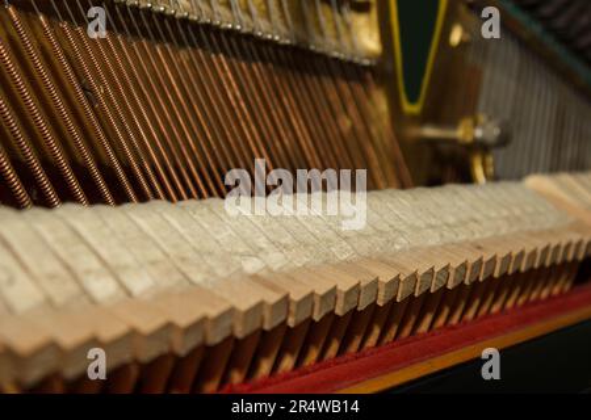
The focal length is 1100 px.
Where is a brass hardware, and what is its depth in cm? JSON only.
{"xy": [472, 141], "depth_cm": 66.9}
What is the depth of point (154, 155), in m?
0.488
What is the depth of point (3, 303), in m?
0.373
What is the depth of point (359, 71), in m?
0.617
